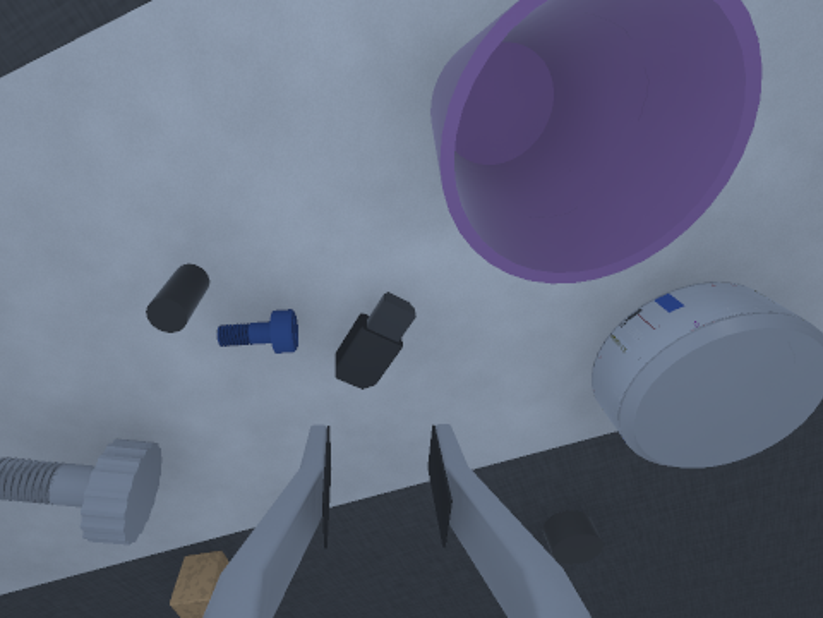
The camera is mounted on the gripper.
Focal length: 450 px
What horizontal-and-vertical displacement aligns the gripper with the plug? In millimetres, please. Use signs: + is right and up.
(+0, +16)
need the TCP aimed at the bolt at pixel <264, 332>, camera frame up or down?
up
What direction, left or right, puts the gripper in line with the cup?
right
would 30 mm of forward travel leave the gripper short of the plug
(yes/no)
Yes
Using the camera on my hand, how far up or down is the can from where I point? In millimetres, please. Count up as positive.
+11
